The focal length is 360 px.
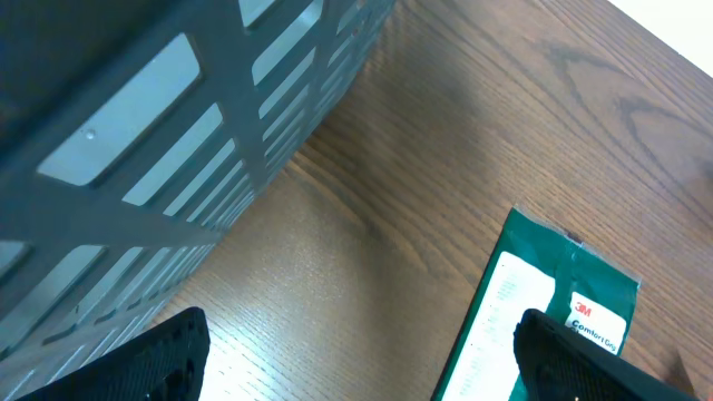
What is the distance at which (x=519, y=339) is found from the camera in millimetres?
94

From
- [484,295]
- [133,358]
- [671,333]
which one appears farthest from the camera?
[671,333]

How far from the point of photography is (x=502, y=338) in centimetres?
28.6

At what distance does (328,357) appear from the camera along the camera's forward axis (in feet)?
0.89

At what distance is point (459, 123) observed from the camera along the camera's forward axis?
0.32 m

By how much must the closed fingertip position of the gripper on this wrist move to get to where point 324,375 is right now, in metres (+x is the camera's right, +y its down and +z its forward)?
(-0.025, 0.096, 0.173)

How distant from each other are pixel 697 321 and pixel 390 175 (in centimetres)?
31.5

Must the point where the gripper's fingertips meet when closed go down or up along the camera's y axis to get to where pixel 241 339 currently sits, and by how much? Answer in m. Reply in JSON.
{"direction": "down", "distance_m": 0.067}

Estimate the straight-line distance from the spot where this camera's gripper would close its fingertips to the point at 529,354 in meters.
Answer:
0.04

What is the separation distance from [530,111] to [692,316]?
23.9 centimetres

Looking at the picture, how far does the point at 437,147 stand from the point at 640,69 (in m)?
0.25

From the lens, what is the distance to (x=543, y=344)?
0.08m

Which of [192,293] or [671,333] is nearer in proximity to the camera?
[192,293]

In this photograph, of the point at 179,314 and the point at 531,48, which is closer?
the point at 179,314

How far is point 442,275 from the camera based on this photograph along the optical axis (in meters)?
0.30

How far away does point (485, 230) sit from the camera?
0.31 m

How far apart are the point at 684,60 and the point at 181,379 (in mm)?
526

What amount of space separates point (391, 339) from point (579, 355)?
225 millimetres

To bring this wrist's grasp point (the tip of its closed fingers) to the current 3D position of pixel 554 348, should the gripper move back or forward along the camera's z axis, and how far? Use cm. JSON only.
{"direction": "back", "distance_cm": 1.8}

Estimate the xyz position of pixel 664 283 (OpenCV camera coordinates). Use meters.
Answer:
(0.282, 0.076, 0.330)

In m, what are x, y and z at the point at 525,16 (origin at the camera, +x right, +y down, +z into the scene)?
(0.166, -0.185, 0.358)

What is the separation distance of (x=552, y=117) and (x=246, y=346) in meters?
0.33

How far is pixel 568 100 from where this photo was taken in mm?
348

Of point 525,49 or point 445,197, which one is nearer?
point 445,197

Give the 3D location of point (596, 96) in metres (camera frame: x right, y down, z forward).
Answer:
(0.235, -0.104, 0.355)

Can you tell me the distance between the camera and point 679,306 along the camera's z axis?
1.077 feet

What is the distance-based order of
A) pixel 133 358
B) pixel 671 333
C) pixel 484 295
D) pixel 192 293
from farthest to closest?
pixel 671 333 > pixel 484 295 > pixel 192 293 > pixel 133 358
